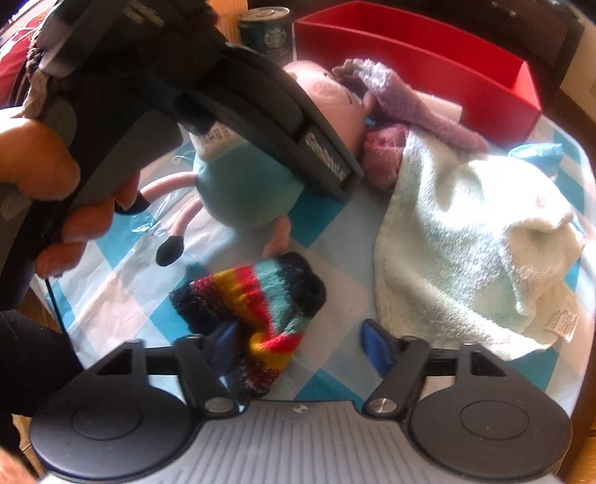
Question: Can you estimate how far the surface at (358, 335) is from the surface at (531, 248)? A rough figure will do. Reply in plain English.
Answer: approx 12cm

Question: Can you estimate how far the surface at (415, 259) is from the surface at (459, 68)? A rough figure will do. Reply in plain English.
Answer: approx 20cm

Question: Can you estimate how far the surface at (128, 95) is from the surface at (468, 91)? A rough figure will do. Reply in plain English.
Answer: approx 29cm

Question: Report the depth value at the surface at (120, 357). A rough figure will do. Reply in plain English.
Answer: Roughly 7cm.

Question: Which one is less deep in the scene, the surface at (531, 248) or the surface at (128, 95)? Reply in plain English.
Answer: I'd say the surface at (128, 95).

